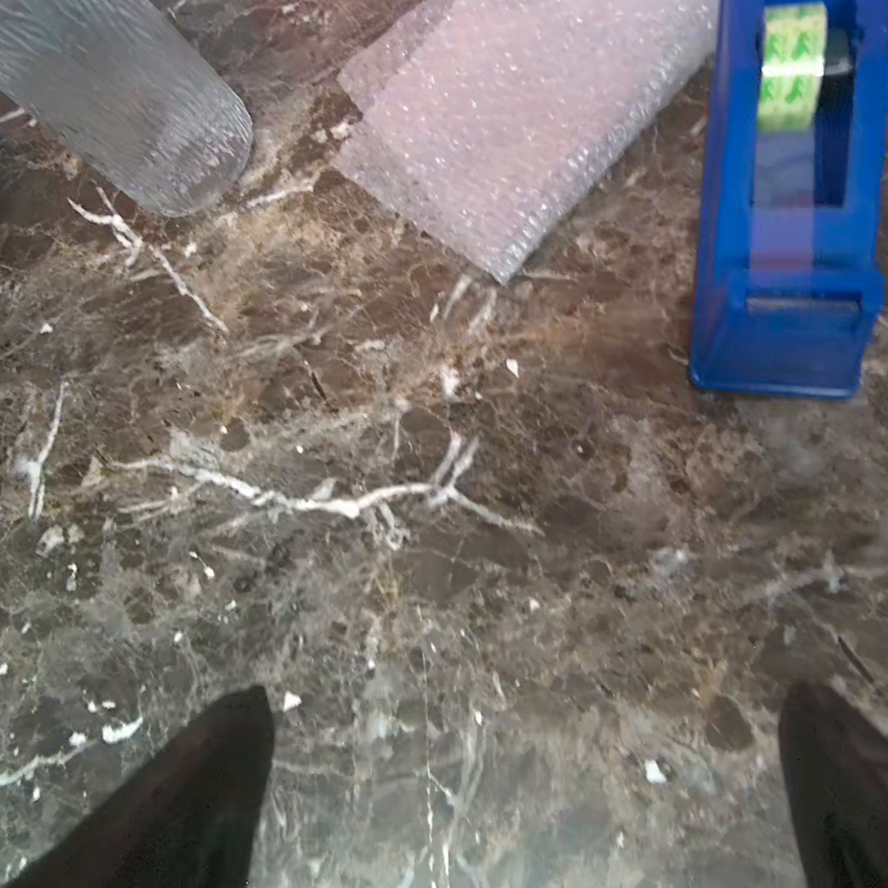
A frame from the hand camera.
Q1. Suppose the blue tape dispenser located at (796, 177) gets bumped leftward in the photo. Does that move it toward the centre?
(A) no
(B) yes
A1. (B) yes

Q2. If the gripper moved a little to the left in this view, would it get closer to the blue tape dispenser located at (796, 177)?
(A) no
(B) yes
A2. (A) no

